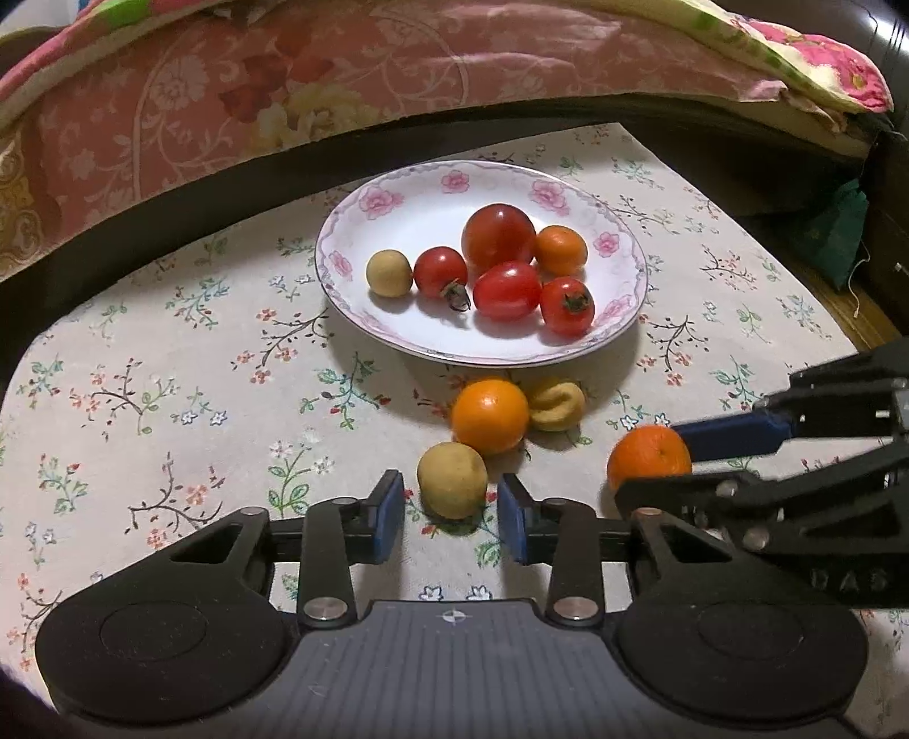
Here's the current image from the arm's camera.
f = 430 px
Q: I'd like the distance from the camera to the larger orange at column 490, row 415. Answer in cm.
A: 16.6 cm
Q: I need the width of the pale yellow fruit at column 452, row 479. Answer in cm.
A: 2.6 cm
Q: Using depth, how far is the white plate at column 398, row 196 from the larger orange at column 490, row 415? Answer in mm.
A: 176 mm
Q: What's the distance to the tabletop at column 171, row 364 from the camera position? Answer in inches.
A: 8.0 in
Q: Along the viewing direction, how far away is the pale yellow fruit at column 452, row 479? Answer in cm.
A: 15.4 cm
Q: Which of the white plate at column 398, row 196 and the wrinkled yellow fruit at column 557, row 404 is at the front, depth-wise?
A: The wrinkled yellow fruit
